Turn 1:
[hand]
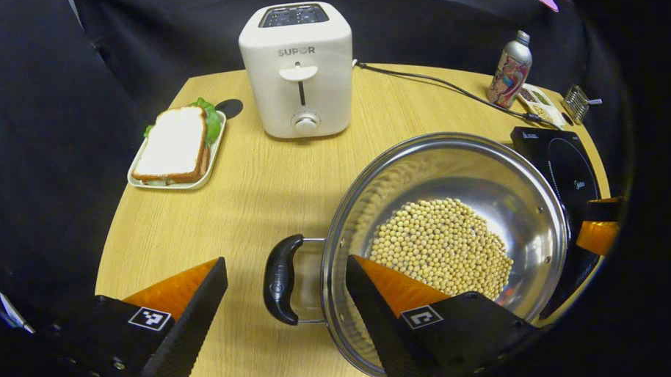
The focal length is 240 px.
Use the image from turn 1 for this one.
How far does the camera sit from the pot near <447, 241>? About 22.1 cm
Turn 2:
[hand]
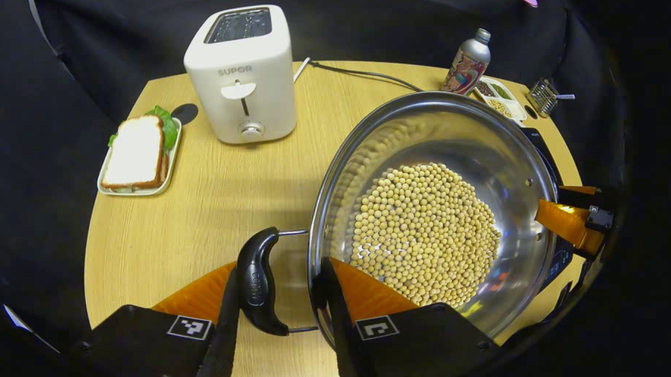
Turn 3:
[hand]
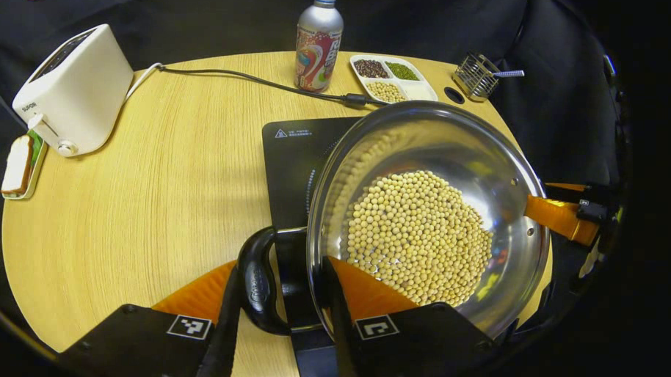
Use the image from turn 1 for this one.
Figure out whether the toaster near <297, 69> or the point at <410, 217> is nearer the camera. The toaster near <297, 69>
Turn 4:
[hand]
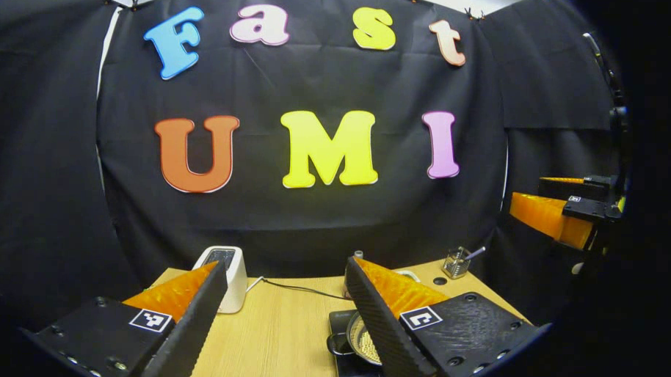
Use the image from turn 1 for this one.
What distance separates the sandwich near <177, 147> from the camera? About 23.7 cm
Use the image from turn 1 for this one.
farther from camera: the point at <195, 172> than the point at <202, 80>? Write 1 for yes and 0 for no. 0
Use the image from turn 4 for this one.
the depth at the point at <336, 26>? About 62.5 cm
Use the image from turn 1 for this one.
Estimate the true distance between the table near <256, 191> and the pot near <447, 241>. About 21.8 cm
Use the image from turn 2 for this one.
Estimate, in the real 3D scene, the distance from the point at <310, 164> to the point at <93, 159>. About 53.0 cm
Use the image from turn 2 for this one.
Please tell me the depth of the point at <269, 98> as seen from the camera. About 22.4 cm
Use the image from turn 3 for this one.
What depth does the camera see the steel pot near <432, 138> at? About 21.7 cm
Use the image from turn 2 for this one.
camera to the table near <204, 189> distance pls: About 24.3 cm
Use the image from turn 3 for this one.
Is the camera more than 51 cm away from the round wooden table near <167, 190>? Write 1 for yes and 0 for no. 0
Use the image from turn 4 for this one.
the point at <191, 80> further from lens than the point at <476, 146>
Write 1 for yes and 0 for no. 0
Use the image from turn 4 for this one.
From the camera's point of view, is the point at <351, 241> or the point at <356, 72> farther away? The point at <351, 241>
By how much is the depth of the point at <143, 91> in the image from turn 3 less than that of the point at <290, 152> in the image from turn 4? 44.5 cm
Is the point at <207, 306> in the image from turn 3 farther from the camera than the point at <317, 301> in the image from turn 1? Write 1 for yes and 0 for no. 0
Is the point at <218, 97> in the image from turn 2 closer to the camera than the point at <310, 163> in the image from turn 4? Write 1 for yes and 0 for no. 1
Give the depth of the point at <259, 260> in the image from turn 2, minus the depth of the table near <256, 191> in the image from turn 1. -13.4 cm
